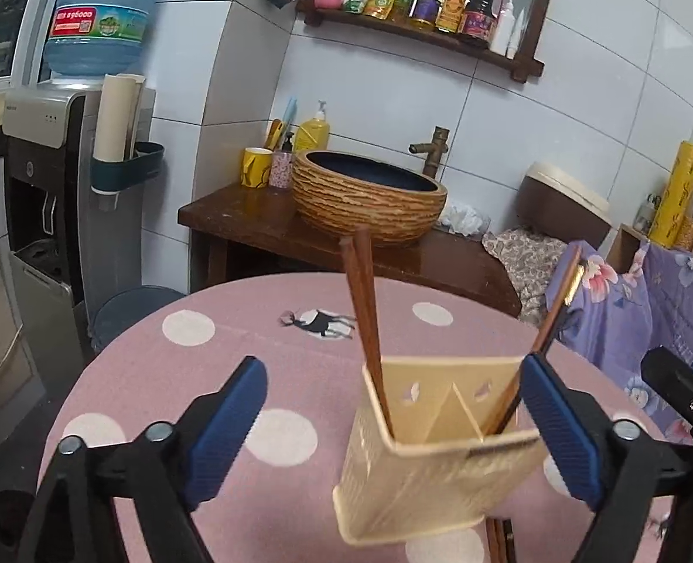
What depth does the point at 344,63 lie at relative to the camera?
37.80 inches

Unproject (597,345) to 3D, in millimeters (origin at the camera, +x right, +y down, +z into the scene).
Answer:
(542, 151, 640)

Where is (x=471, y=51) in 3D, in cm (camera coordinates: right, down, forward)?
(33.6, -64.8, 81.6)

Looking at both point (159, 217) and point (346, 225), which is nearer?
point (346, 225)

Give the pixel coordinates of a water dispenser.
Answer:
(71, 195)

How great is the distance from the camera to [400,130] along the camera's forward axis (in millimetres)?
1025

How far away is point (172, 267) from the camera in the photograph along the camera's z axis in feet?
2.938

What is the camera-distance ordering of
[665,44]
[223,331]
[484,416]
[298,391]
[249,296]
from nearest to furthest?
1. [484,416]
2. [298,391]
3. [223,331]
4. [249,296]
5. [665,44]

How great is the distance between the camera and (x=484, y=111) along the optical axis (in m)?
0.950

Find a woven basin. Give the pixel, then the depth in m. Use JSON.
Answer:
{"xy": [369, 204], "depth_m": 0.705}

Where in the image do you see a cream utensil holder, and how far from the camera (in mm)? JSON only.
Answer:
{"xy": [434, 459], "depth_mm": 167}

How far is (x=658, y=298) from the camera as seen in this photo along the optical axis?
0.737 meters

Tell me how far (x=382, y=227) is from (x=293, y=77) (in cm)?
64.5

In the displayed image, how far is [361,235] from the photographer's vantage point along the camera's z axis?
0.191 meters

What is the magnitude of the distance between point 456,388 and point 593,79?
116.4 centimetres

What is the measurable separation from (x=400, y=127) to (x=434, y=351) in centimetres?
77.6

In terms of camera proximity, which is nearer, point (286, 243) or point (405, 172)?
point (286, 243)

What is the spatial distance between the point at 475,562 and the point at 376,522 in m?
0.110

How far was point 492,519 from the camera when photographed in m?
0.258

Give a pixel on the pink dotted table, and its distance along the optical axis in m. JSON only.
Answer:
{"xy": [256, 317], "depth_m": 0.480}

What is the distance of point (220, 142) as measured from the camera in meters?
0.831
